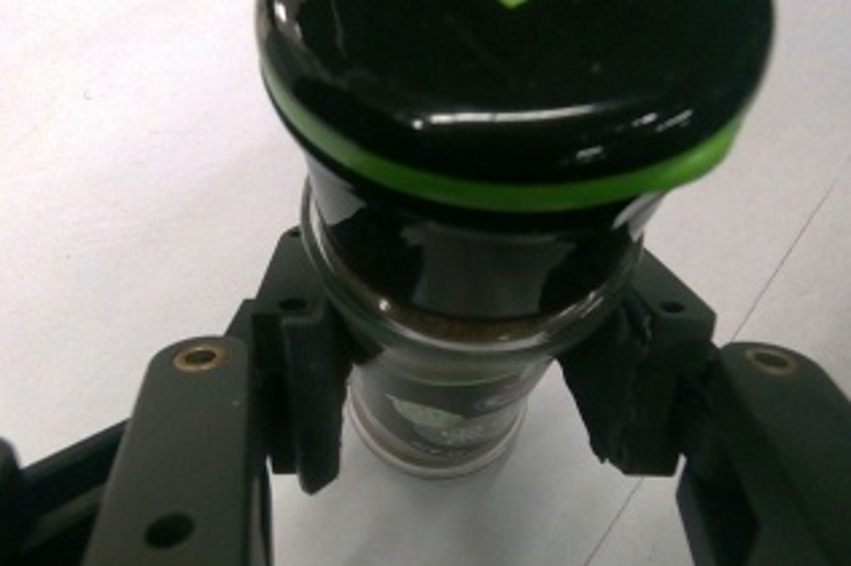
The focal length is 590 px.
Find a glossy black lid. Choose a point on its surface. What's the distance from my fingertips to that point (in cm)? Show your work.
Where the fingertips would meet: pixel (440, 298), depth ≈ 10.8 cm
Glossy black lid: pixel (483, 95), depth ≈ 3.6 cm
Forward = object depth − fingertip depth = 3.6 − 10.8 = -7.2 cm
Right of the fingertips ≈ 0.0 cm
Down from the fingertips ≈ -1.0 cm
Distance = √(forward² + right² + down²) = √((-7.2)² + 0.0² + (-1.0)²) = 7.3 cm
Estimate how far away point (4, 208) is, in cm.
16.2
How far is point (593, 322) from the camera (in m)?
0.064
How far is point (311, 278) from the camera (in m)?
0.073
